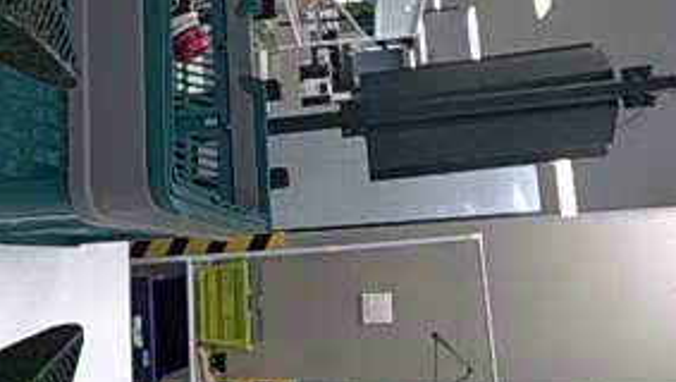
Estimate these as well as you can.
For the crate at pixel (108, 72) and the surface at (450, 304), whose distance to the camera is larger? the surface at (450, 304)
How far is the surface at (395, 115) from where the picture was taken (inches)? 60.6 inches
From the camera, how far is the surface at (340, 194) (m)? 2.344 metres
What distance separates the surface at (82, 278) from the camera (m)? 0.505 metres
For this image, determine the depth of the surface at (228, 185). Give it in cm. 57.4 centimetres
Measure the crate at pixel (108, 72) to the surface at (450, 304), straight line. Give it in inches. 83.2 inches
